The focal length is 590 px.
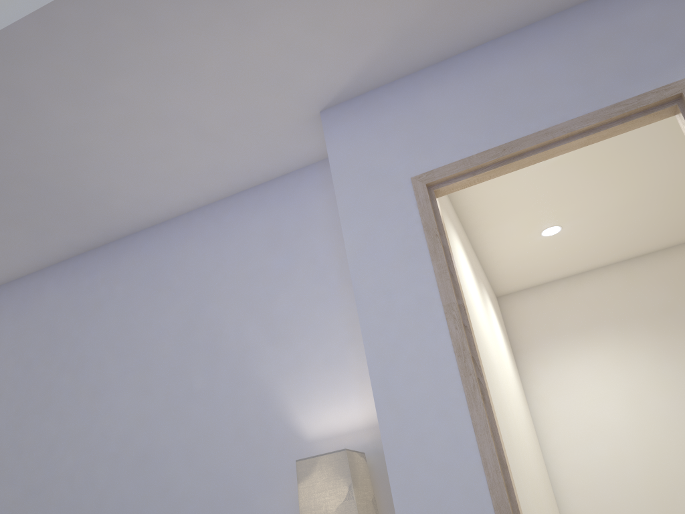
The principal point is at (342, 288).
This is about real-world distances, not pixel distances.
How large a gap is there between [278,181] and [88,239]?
1041 mm

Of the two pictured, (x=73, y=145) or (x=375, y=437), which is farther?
(x=73, y=145)

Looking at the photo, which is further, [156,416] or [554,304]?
[554,304]

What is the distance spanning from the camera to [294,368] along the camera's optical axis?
2.41m

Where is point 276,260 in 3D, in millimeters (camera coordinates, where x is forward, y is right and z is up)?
(2618, -291, 127)

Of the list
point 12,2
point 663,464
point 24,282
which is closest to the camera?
point 12,2

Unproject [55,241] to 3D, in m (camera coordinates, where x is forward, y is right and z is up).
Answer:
(2.95, -1.43, 0.23)

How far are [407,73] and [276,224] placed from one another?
864 mm

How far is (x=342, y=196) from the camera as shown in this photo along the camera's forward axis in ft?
7.31

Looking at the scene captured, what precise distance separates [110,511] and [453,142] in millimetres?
2065

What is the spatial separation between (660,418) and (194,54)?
3.76m

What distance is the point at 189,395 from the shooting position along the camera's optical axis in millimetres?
2562

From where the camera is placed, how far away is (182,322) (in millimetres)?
2704

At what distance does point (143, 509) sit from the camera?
247cm

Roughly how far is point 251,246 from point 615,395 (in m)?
2.94

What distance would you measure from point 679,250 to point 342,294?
10.3ft

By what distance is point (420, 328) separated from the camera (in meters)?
1.95

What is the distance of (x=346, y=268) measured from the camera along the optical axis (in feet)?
8.10

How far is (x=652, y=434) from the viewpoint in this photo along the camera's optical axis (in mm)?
4038

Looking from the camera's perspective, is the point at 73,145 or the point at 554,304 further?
the point at 554,304

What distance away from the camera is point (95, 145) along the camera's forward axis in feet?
7.76

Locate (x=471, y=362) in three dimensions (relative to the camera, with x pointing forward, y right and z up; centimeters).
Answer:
(184, 40, -23)

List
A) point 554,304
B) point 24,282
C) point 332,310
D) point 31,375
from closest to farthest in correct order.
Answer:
point 332,310
point 31,375
point 24,282
point 554,304
